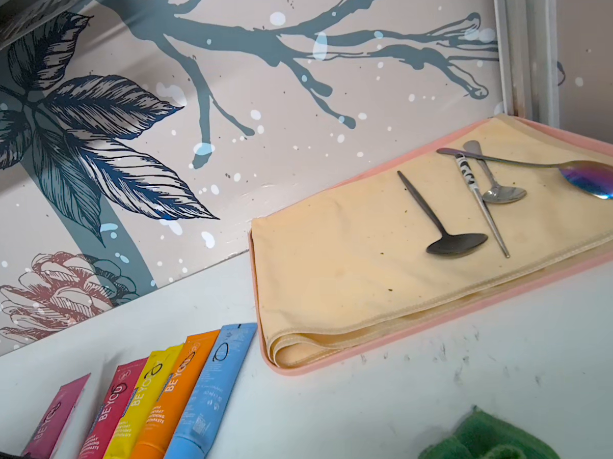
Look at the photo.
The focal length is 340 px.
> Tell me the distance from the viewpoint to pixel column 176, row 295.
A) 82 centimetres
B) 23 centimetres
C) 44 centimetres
C
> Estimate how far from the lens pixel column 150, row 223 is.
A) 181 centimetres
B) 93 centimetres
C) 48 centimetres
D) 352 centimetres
C
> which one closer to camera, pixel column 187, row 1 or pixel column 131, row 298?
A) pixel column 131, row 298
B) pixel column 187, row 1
B
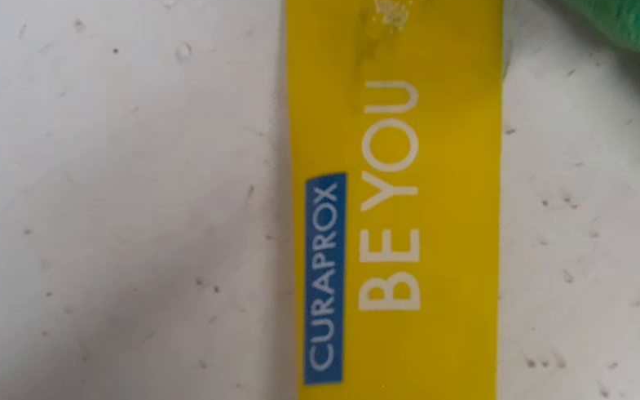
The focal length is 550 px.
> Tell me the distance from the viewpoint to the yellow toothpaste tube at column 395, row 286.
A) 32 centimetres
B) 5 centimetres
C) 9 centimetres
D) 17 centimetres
C
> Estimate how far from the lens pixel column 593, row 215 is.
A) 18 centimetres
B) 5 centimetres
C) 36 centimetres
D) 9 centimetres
D
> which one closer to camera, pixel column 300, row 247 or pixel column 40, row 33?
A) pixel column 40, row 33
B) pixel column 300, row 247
B
